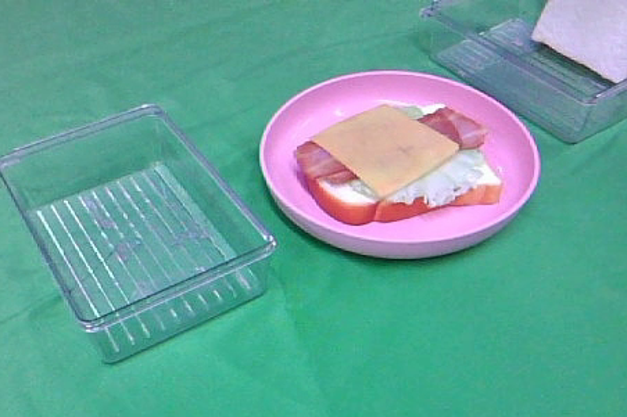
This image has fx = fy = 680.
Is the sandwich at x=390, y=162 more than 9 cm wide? Yes
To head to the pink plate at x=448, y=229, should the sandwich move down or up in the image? Down
